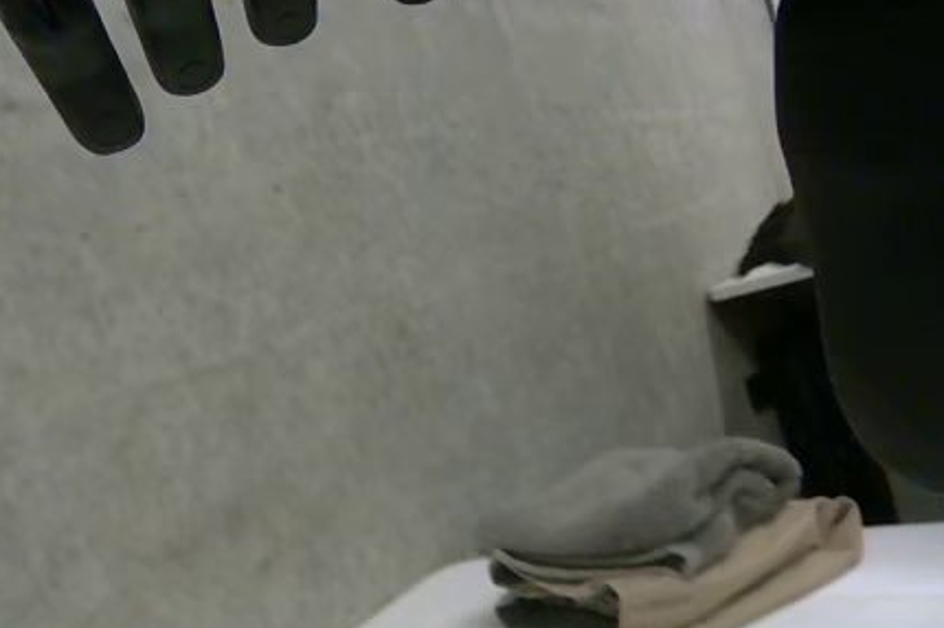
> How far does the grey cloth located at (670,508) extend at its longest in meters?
Roughly 0.25 m
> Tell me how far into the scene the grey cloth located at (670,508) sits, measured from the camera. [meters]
Roughly 0.62 m
